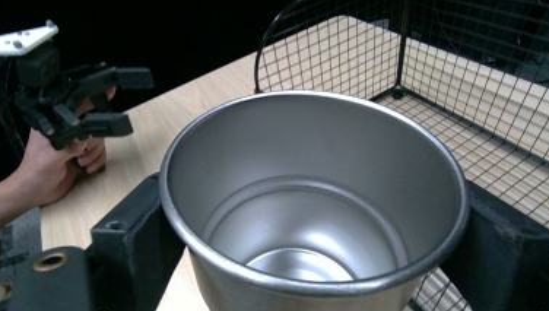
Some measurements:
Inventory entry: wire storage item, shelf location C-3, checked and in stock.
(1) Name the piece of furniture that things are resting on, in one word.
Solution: Table
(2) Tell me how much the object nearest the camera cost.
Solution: I can't tell what it cost from a photo.
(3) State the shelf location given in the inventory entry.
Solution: The shelf location given is C-3.
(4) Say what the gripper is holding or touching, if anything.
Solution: The gripper is holding a shiny metal cup between its dark jaws.
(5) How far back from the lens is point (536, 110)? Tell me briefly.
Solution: Roughly 14.3 inches from the viewpoint.
